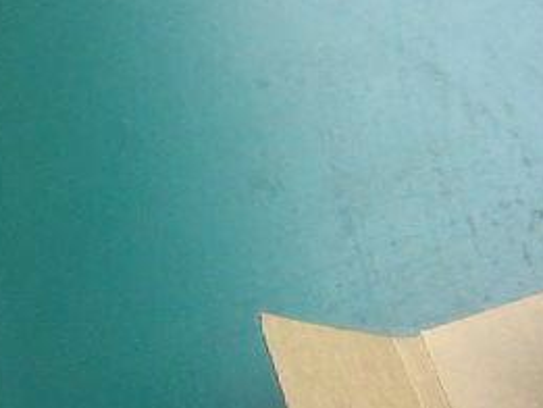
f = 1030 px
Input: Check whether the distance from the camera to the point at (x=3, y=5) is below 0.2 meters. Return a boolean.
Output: False
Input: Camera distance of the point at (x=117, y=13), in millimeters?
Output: About 482 millimeters.
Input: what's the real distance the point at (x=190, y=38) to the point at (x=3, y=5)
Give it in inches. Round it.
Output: ~4 inches
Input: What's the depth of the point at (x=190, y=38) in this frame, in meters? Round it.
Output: That's 0.47 meters.
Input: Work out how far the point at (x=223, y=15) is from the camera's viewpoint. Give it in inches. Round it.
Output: Its depth is about 19 inches.
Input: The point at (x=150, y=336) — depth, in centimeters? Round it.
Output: About 41 centimeters.
